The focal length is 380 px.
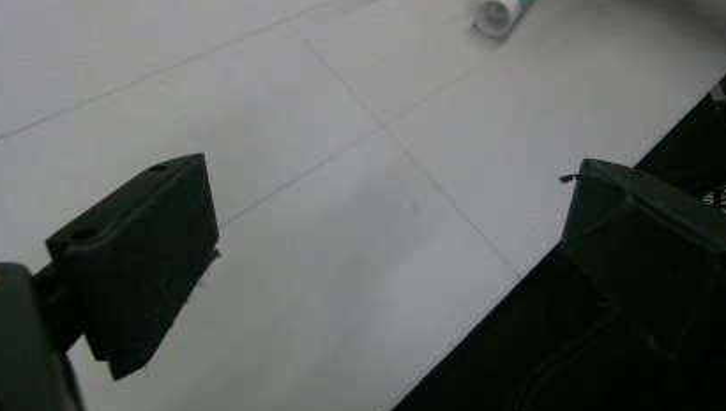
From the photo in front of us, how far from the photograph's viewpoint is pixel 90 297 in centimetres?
6.1

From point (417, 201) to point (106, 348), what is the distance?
15.1 cm

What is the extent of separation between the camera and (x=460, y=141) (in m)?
0.216

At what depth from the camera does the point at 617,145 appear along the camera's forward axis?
23.6 centimetres

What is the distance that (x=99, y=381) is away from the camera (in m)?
0.142

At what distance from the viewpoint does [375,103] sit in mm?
217

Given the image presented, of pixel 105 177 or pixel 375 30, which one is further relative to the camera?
pixel 375 30

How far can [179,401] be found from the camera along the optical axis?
0.470ft

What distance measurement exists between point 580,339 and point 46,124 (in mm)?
277

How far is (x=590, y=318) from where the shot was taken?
0.639 feet

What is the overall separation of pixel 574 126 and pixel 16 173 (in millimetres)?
293

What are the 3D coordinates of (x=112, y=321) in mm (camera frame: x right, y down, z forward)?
(-42, 20, 64)

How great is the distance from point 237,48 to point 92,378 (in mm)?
174

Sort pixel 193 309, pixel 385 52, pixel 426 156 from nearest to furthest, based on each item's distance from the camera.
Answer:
pixel 193 309 → pixel 426 156 → pixel 385 52

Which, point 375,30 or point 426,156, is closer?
point 426,156

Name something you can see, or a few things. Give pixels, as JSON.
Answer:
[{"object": "glue stick", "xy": [500, 13]}]

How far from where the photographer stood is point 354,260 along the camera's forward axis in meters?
0.178

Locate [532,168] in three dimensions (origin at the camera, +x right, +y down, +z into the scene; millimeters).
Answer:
(96, -21, 217)
